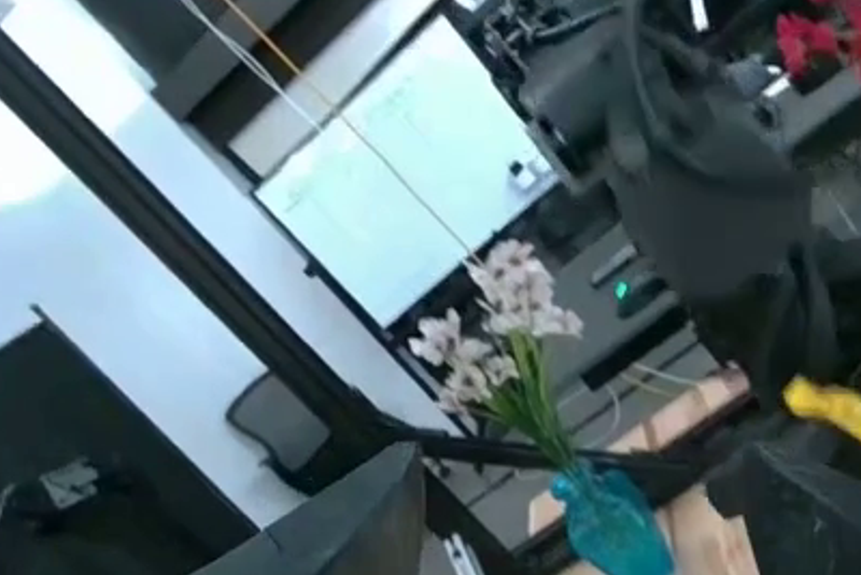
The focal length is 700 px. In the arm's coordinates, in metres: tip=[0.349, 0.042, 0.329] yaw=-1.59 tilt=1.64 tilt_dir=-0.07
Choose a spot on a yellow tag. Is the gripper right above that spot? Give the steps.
Yellow tag: pixel (827, 403)
Spot straight below the gripper: below the picture
Error right in the picture ≈ 0.054 m
Error up in the picture ≈ 0.169 m
Picture right, in the arm's axes = (cos(yaw), sin(yaw)) = (cos(-1.59), sin(-1.59)) = (-0.019, -1.000)
Picture up, in the arm's axes = (-sin(yaw), cos(yaw)) = (1.000, -0.019)
Move = error right × picture right + error up × picture up = 0.054 × (-0.019, -1.000) + 0.169 × (1.000, -0.019) = (0.168, -0.057) m
Target = tip + move = (0.349, 0.042) + (0.168, -0.057) = (0.517, -0.015) m
Distance to move = √(0.168² + (-0.057)²) = 0.177 m
Lined up (within 0.02 m)? 0.177 ≥ 0.02, so no
